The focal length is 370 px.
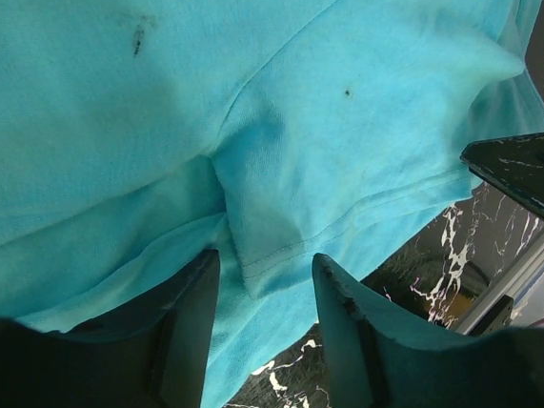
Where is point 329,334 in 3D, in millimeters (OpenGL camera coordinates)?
(17, -39, -112)

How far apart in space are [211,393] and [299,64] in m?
0.147

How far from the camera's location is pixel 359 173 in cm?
17.3

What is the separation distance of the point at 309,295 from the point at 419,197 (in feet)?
0.284

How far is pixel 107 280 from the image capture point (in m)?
0.127

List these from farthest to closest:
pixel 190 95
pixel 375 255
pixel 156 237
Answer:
pixel 375 255
pixel 156 237
pixel 190 95

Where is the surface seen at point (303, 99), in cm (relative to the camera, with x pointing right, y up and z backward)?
(1.1, 3.7, -13.3)

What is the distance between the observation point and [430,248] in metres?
0.282

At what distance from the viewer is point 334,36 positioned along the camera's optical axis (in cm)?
13.1

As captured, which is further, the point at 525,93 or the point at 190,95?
the point at 525,93

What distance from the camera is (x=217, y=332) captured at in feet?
0.508

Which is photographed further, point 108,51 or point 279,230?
point 279,230

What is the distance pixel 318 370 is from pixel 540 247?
375 millimetres

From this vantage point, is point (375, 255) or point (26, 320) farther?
point (375, 255)

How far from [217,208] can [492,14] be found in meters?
0.171

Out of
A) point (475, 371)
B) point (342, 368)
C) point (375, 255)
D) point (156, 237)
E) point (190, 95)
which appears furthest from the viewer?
point (375, 255)

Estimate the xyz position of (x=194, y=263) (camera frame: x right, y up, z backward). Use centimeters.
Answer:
(-2.6, -2.0, -12.3)

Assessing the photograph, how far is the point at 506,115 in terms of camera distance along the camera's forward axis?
235 millimetres

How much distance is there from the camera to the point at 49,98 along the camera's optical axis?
0.096 meters

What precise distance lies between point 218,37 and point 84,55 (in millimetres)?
37

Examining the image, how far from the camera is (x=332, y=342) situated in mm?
105

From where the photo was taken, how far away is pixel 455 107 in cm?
20.6

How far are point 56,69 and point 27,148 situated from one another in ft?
0.074
